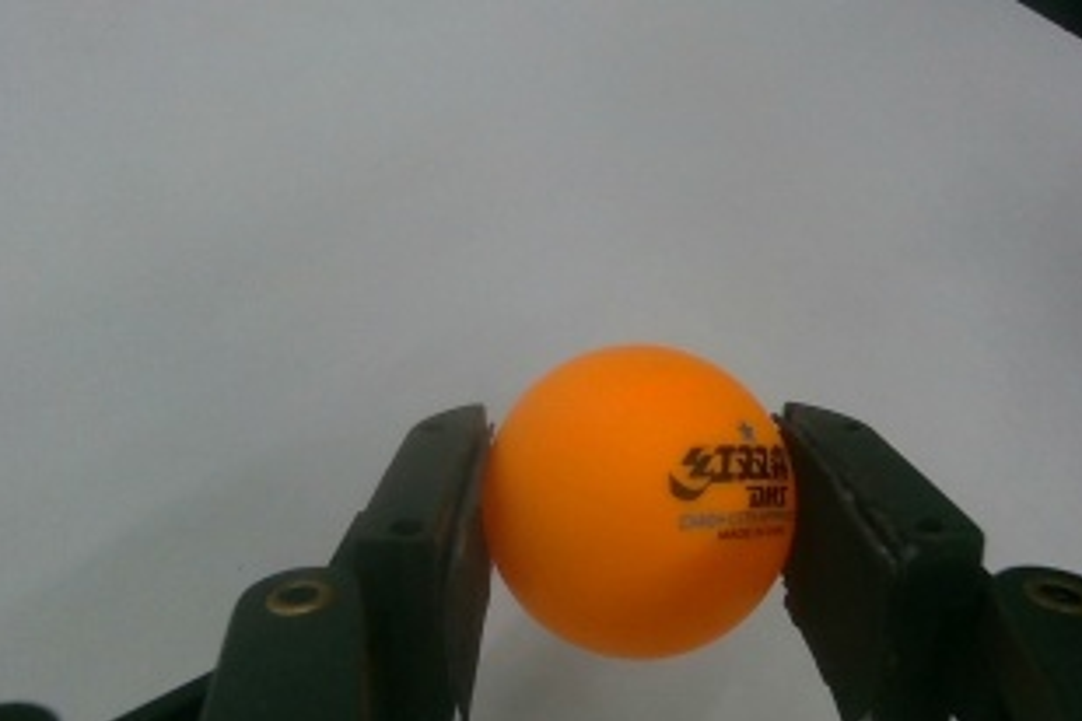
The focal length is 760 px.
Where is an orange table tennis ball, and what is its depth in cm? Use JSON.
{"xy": [639, 498], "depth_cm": 7.0}
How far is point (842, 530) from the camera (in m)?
0.075
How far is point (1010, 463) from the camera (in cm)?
20.4
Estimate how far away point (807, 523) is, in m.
0.083
